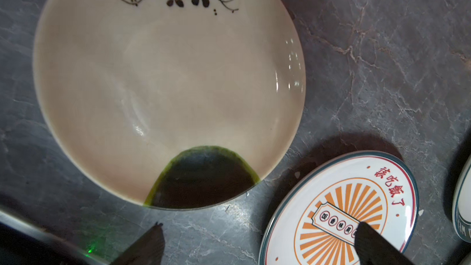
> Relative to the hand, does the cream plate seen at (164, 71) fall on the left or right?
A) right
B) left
B
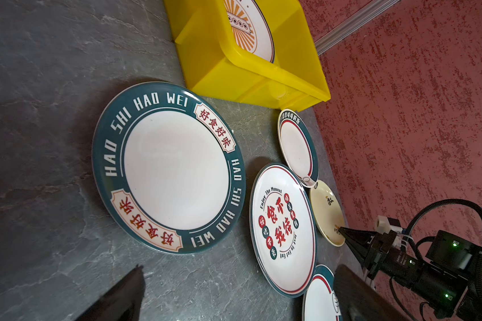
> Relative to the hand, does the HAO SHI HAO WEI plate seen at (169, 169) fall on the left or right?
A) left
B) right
A
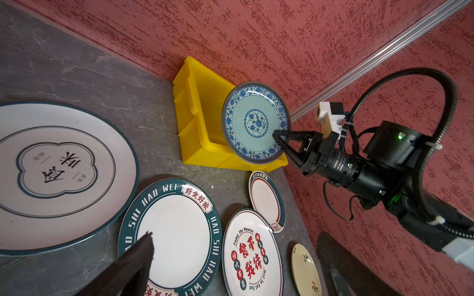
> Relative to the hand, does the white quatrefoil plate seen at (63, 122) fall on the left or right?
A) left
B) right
A
